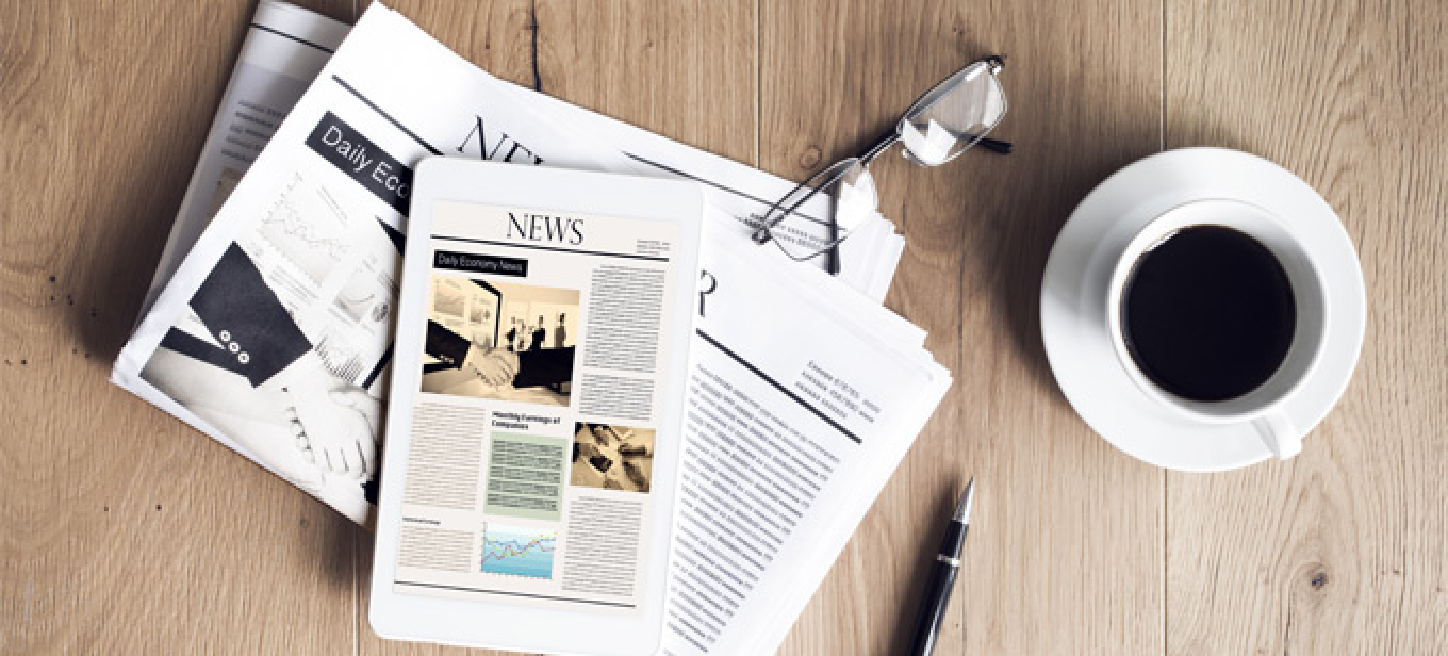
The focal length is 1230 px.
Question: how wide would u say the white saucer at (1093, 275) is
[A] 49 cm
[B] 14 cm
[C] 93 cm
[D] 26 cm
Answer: [B]

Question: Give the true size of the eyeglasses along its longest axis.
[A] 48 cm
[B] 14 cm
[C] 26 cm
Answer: [B]

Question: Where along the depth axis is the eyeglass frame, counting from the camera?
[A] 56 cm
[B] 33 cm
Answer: [A]

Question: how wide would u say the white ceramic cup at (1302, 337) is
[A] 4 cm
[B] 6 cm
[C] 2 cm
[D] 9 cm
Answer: [D]

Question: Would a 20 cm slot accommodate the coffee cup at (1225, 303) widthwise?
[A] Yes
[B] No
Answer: [A]

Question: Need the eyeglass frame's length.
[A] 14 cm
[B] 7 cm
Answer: [A]

